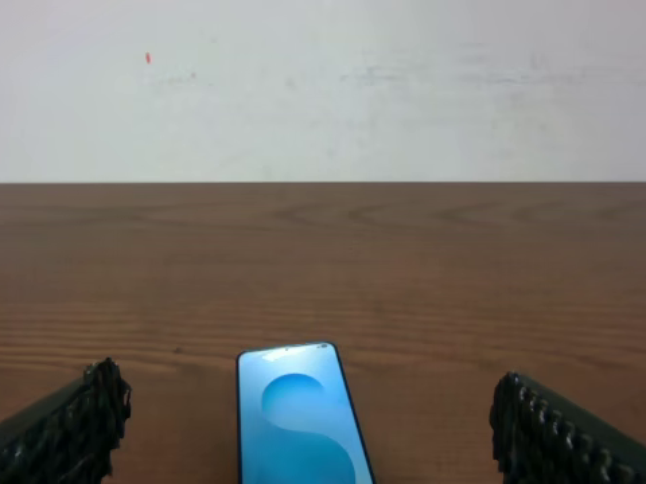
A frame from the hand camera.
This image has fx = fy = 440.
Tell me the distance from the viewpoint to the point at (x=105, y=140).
Approximately 58.3 cm.
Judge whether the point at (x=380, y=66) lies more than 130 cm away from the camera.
No
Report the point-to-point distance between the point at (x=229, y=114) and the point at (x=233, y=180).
9.2 cm
